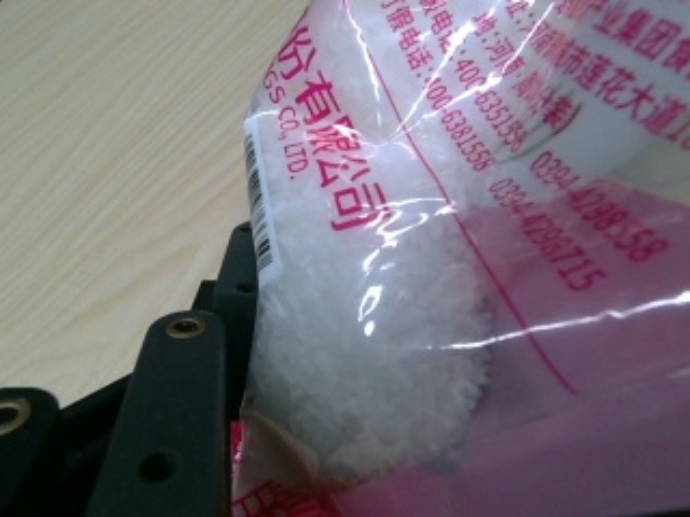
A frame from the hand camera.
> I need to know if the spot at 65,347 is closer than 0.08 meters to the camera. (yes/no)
No.
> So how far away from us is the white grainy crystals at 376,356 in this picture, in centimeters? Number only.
7.7
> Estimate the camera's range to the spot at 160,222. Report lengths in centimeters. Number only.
21.2
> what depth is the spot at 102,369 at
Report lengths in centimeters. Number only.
17.9
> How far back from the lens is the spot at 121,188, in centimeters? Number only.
22.9
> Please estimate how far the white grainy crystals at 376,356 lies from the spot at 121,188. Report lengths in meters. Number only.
0.200
